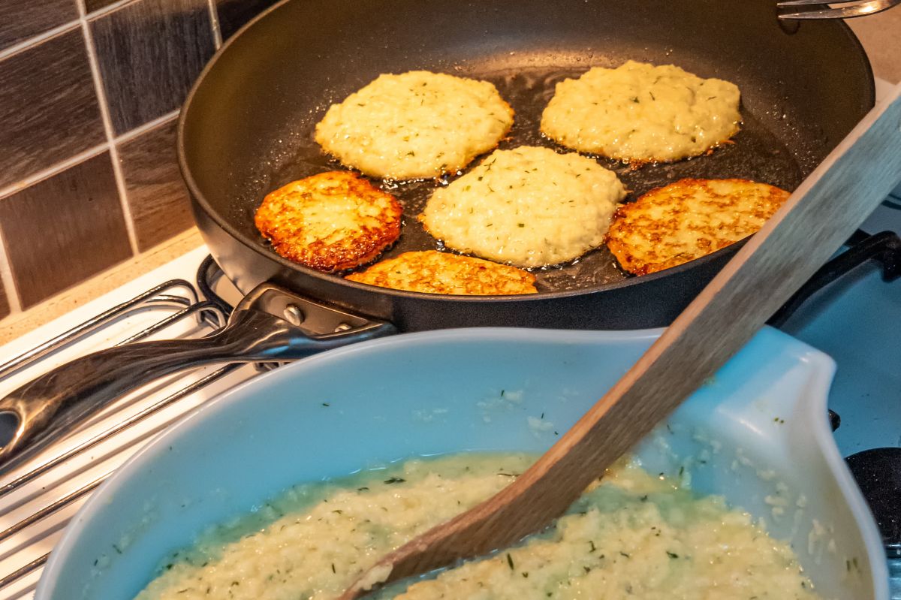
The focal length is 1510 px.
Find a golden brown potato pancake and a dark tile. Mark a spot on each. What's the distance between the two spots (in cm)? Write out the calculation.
Golden brown potato pancake: at (446, 274), depth ≈ 63.3 cm
Dark tile: at (155, 185), depth ≈ 69.8 cm
Difference in the image plane ≈ 14.2 cm
Depth difference = 69.8 - 63.3 = 6.5 cm
Straight-line distance = √(difference in the image plane² + depth difference²) = √(14.2² + 6.5²) = 15.6 cm
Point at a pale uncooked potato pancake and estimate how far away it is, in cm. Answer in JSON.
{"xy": [525, 207], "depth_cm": 66.5}
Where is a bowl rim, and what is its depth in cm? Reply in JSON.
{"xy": [432, 339], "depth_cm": 53.3}
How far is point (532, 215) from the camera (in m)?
0.661
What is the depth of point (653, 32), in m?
0.750
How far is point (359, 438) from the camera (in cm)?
55.2
